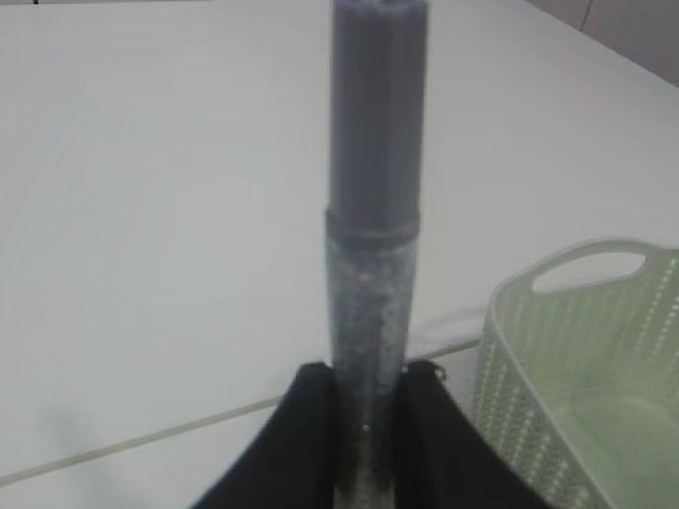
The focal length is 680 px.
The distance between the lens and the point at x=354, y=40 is 8.4cm.
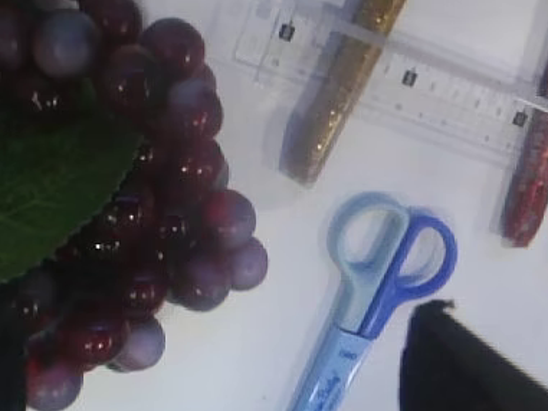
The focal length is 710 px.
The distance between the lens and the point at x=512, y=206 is 30.0cm.
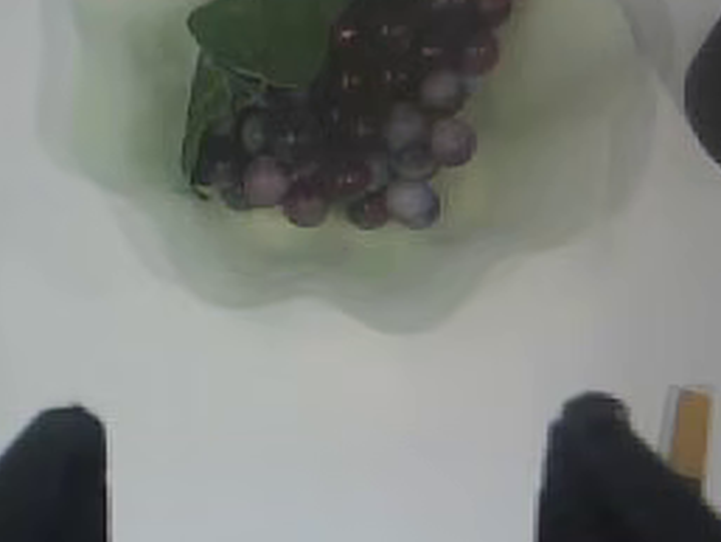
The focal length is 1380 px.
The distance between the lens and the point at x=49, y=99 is 57.2cm.
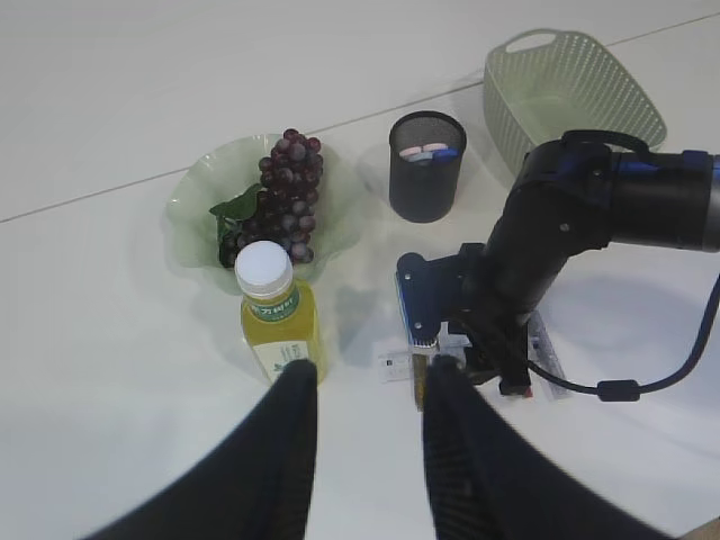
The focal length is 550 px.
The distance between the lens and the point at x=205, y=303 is 61.2cm.
